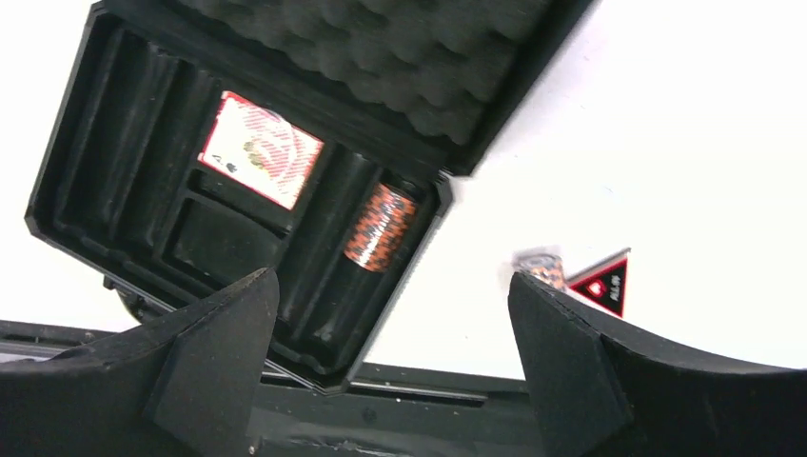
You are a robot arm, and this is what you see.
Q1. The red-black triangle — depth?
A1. approximately 359 mm

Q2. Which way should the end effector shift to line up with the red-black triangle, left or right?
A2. right

